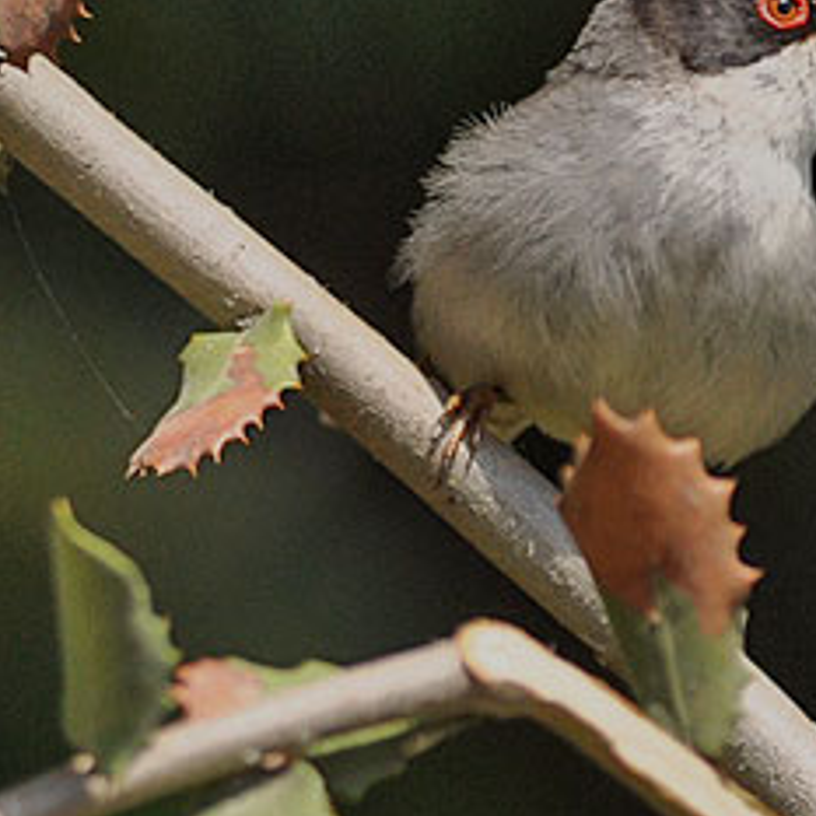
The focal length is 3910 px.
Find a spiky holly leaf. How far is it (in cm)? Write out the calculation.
Position in the image: (663, 569)
Edges: (600, 400), (719, 751)
Apparent span = √((719 − 600)² + (751 − 400)²) = 371 px
True span ≈ 3.8 cm
Depth = focal length × true span / apparent span = 3910 × 3.8 / 371 = 40.0 cm
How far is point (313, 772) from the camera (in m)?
0.395
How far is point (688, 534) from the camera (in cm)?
40.6
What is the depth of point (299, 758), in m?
0.395
